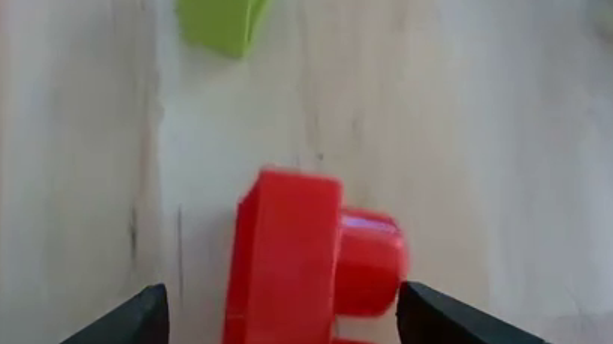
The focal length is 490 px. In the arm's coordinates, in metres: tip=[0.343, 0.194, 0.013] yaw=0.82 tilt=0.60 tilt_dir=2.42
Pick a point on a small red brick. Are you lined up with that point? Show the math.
Small red brick: pixel (295, 335)
Going straight down, the gripper lands at: (297, 311)
Offset right in the picture ≈ -0.001 m
Offset up in the picture ≈ -0.005 m
Picture right, in the arm's axes = (cos(yaw), sin(yaw)) = (cos(0.82), sin(0.82)) = (0.682, 0.731)
Picture up, in the arm's axes = (-sin(yaw), cos(yaw)) = (-0.731, 0.682)
Move = offset right * picture right + offset up * picture up = -0.001 * (0.682, 0.731) + (-0.005) * (-0.731, 0.682) = (0.003, -0.004) m
Goal = tip + move = (0.343, 0.194) + (0.003, -0.004) = (0.346, 0.190) m
Length of the move = sqrt(0.003^2 + (-0.004)^2) = 0.005 m
Lined up (within 0.02 m)? 0.005 < 0.02, so yes
